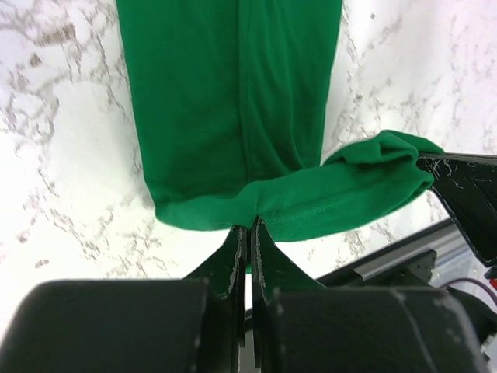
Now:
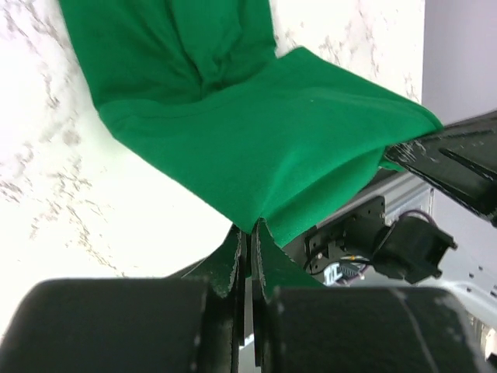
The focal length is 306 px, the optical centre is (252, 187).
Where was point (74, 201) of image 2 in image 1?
[143, 258]
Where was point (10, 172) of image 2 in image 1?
[92, 233]
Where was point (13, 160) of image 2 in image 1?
[96, 222]
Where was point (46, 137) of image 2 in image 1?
[127, 202]
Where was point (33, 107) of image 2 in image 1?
[119, 174]
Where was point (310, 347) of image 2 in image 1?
on the gripper
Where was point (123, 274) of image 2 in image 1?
hidden
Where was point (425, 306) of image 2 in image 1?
on the gripper
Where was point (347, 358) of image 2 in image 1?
on the gripper
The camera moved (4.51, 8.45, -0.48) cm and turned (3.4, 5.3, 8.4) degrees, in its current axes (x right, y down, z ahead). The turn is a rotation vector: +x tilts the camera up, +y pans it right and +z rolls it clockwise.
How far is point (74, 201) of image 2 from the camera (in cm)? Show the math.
Same point in image 1: (143, 258)
Lens distortion: small
With the camera's turn undone = (143, 258) rotated by (-3.4, -5.3, -8.4) degrees = (122, 299)
Shift in y = 299 - 201 = 98 px
Pixels from centre = 299 - 187 = 112 px
Depth = (focal length * move down - pixels from centre * move ahead) / shift = (306 * 8.45 - 112 * (-0.48)) / 98 = (2585.7 - (-53.76)) / 98 = 2639.46 / 98 = 26.9 cm
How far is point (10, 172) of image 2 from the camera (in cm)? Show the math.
Same point in image 1: (92, 233)
Lens distortion: small
With the camera's turn undone = (92, 233) rotated by (-3.4, -5.3, -8.4) degrees = (62, 282)
Shift in y = 282 - 172 = 110 px
Pixels from centre = 282 - 187 = 95 px
Depth = (focal length * move down - pixels from centre * move ahead) / shift = (306 * 8.45 - 95 * (-0.48)) / 110 = (2585.7 - (-45.6)) / 110 = 2631.3 / 110 = 23.9 cm
